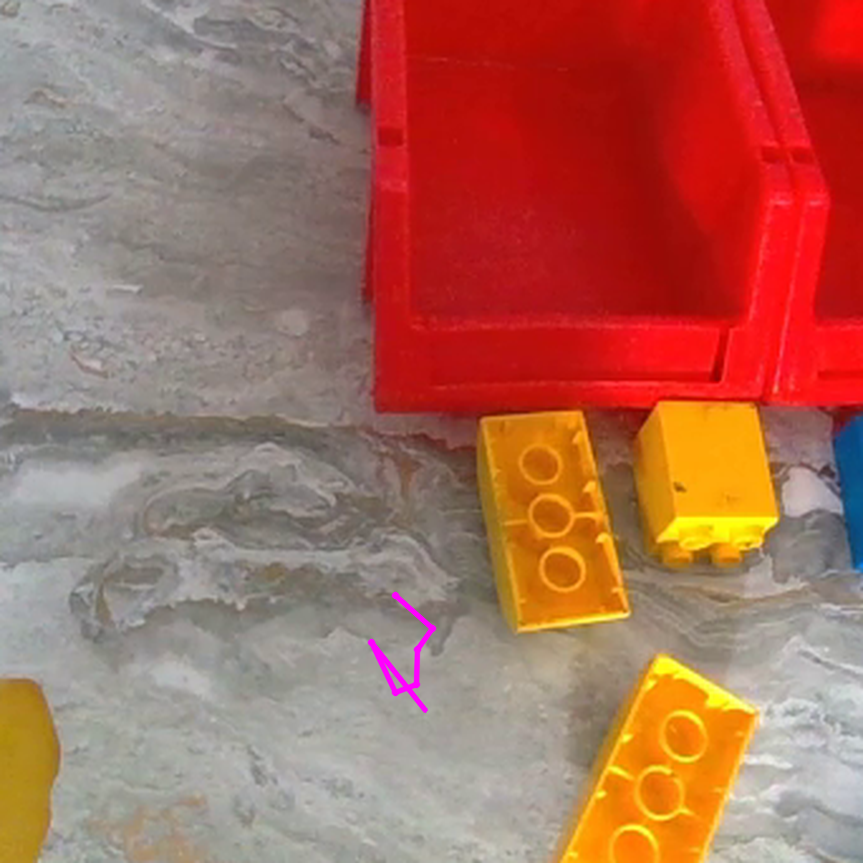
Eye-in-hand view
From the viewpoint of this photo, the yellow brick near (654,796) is 25.3 cm away.
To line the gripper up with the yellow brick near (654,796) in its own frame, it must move 13.8 cm down.
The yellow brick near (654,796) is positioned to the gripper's right.
